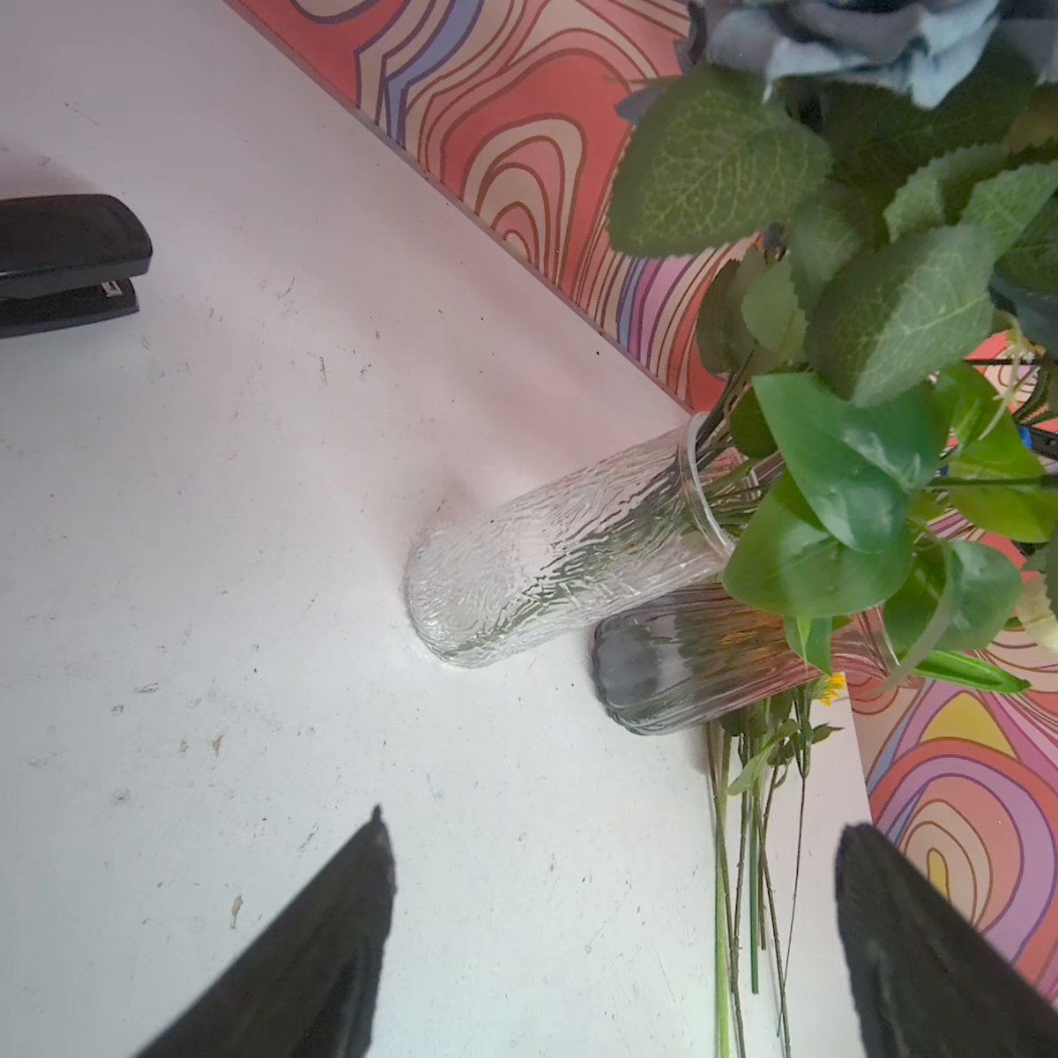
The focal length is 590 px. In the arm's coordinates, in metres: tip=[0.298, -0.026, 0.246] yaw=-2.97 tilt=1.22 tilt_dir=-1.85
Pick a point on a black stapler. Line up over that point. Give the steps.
Black stapler: pixel (18, 266)
Going straight down, the gripper lands at: (138, 880)
Offset right in the picture: about -0.114 m
Offset up in the picture: about 0.181 m
Picture right, in the arm's axes = (cos(yaw), sin(yaw)) = (cos(-2.97), sin(-2.97)) = (-0.985, -0.171)
Picture up, in the arm's axes = (-sin(yaw), cos(yaw)) = (0.171, -0.985)
Move = offset right * picture right + offset up * picture up = -0.114 * (-0.985, -0.171) + 0.181 * (0.171, -0.985) = (0.143, -0.159) m
Goal = tip + move = (0.298, -0.026) + (0.143, -0.159) = (0.441, -0.185) m
Length of the move = sqrt(0.143^2 + (-0.159)^2) = 0.214 m
Lined up to begin with (within 0.02 m)? 0.214 >= 0.02, so no
